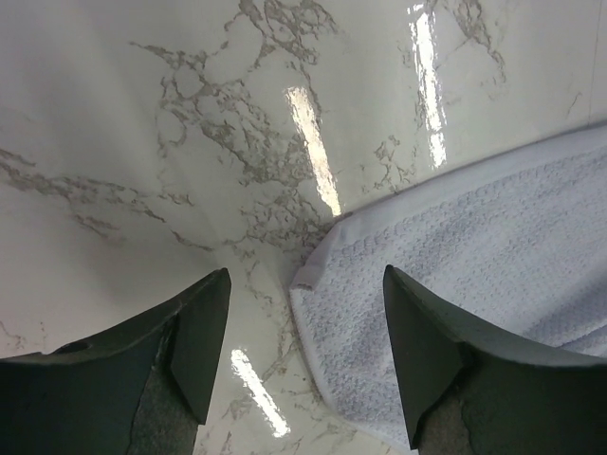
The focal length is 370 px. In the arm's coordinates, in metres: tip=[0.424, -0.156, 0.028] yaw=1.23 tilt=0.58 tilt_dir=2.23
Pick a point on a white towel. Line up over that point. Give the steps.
White towel: at (503, 234)
Going straight down, the gripper lands at: (291, 256)
Offset right in the picture ≈ 0.125 m
Offset up in the picture ≈ -0.010 m (measured in the arm's xy plane; from this camera angle, the point appears above the landing spot)
Picture right, in the arm's axes = (cos(yaw), sin(yaw)) = (cos(1.23), sin(1.23)) = (0.334, 0.942)
Picture up, in the arm's axes = (-sin(yaw), cos(yaw)) = (-0.942, 0.334)
Move = offset right · picture right + offset up · picture up = 0.125 · (0.334, 0.942) + (-0.010) · (-0.942, 0.334) = (0.051, 0.114) m
New position = tip + move = (0.424, -0.156) + (0.051, 0.114) = (0.475, -0.042) m
Distance to move = √(0.051² + 0.114²) = 0.125 m
Lined up before moving (within 0.02 m)? 0.125 ≥ 0.02, so no
